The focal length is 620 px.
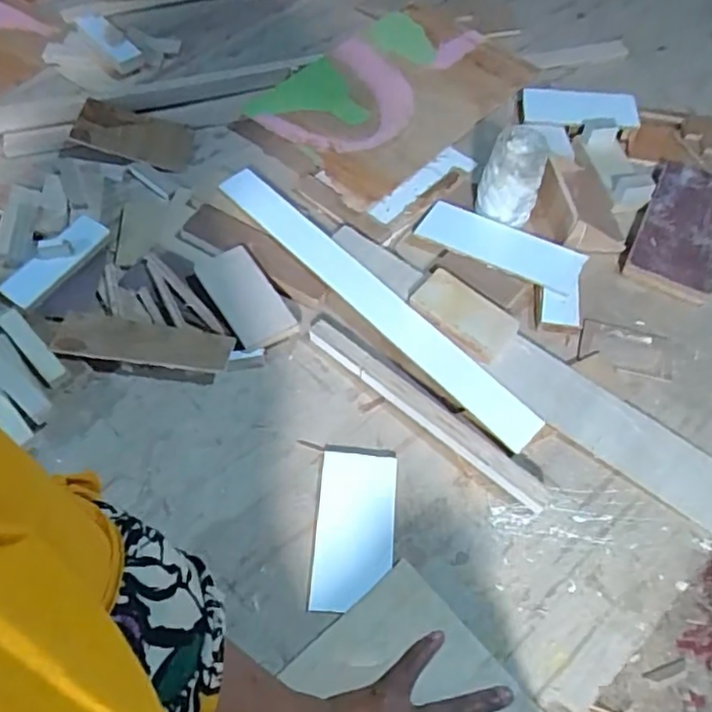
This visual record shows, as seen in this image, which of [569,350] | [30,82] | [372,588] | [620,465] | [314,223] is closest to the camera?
[372,588]

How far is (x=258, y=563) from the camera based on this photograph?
51.1cm

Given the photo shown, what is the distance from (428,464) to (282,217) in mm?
304

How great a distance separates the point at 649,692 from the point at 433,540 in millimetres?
702

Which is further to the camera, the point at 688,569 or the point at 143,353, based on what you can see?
the point at 143,353

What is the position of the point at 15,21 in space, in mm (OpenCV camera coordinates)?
(-479, -470, 876)

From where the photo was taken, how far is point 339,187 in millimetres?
707

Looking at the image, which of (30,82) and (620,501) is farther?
(30,82)

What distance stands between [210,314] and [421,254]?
23.2 centimetres

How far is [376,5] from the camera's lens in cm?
94.3

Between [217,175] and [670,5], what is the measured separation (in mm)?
764

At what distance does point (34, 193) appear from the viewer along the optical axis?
2.240 ft

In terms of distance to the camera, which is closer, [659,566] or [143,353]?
[659,566]

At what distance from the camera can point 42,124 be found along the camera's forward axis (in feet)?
2.397

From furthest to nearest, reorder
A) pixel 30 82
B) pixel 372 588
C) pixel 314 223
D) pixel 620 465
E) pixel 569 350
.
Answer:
pixel 30 82 → pixel 314 223 → pixel 569 350 → pixel 620 465 → pixel 372 588

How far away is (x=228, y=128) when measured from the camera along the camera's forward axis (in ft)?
2.546

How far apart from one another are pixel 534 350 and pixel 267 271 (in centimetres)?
28.1

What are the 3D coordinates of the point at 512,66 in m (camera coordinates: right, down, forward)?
(0.212, -0.392, 0.842)

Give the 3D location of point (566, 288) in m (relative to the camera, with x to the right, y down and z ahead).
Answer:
(0.216, -0.069, 0.639)

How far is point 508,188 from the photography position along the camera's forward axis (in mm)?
655

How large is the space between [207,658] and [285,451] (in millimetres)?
228

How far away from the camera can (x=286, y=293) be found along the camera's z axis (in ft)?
2.109

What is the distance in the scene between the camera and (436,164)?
0.747 metres
